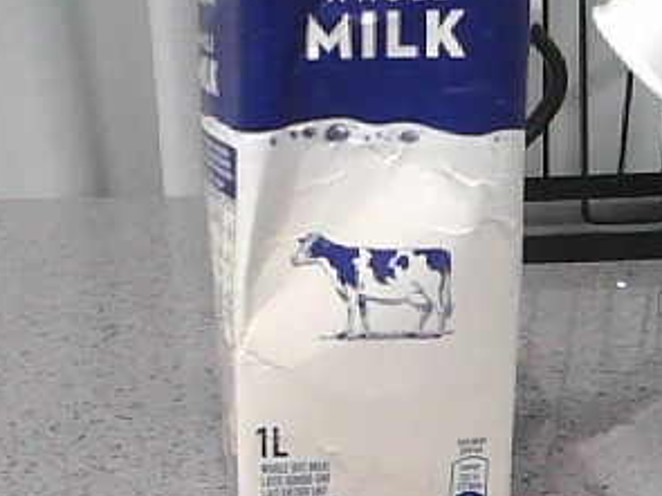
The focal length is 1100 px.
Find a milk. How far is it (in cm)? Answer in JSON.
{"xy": [364, 39], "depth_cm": 24.7}
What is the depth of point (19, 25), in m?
0.66
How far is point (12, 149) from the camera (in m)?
0.69
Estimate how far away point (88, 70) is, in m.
0.68
